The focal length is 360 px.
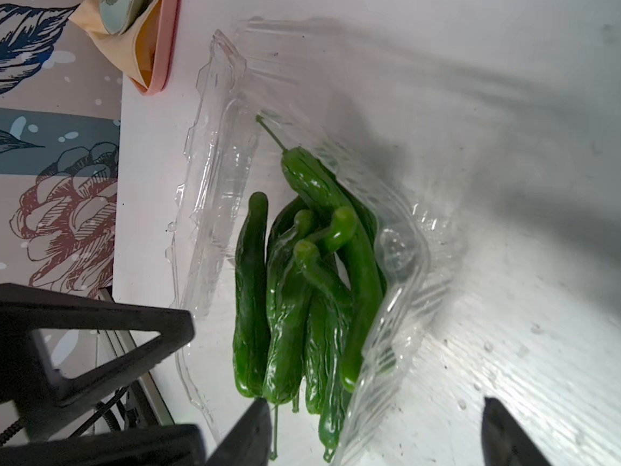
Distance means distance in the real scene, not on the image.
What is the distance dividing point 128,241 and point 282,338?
0.430 meters

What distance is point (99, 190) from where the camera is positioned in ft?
2.066

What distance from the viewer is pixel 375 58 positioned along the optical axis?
0.562 ft

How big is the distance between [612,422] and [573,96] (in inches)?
3.97

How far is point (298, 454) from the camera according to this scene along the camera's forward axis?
24.8 centimetres

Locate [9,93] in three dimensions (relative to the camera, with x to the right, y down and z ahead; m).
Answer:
(-0.380, -0.170, 0.536)

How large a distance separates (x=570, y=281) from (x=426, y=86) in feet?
0.306

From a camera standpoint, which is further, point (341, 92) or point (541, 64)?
point (341, 92)

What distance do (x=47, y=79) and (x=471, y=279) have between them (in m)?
0.616

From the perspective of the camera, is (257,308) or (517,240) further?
(257,308)

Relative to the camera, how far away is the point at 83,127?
58.8 cm

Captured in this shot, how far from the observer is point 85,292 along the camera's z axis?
683mm

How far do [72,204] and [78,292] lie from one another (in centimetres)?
14.3

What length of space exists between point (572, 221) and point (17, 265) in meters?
0.716

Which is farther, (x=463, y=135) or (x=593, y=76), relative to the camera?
(x=463, y=135)

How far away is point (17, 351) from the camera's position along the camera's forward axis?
0.161 metres

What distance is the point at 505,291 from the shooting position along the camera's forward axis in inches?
5.11

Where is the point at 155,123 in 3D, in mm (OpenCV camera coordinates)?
(-161, -111, 418)

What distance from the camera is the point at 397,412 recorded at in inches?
7.02

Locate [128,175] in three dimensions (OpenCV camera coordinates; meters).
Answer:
(-0.224, -0.071, 0.506)

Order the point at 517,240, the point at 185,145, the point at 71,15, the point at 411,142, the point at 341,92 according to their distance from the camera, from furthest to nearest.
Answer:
1. the point at 71,15
2. the point at 185,145
3. the point at 341,92
4. the point at 411,142
5. the point at 517,240

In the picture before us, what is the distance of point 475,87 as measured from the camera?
13.2 cm

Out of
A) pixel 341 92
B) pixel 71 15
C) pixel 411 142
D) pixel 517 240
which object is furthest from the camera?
pixel 71 15
